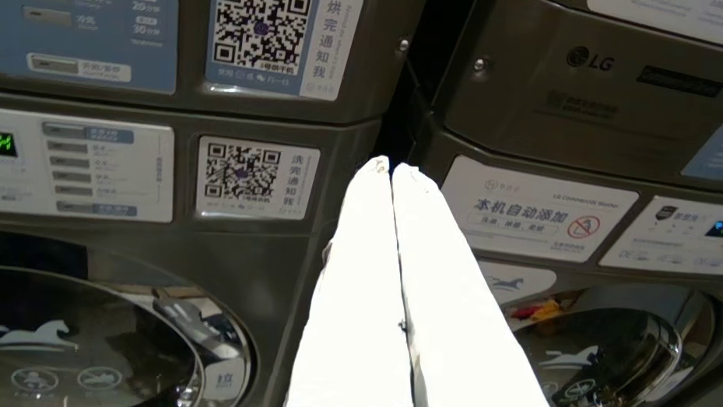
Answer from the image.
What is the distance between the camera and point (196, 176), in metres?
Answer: The camera is 0.434 metres from point (196, 176).
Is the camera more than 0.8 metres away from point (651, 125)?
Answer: no
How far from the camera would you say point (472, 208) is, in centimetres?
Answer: I'd estimate 50.1 centimetres.
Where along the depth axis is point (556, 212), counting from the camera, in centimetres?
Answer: 51.2 centimetres or so.
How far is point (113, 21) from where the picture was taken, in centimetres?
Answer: Looks like 32.6 centimetres.
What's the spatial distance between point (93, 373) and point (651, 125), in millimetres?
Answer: It's about 690 millimetres.
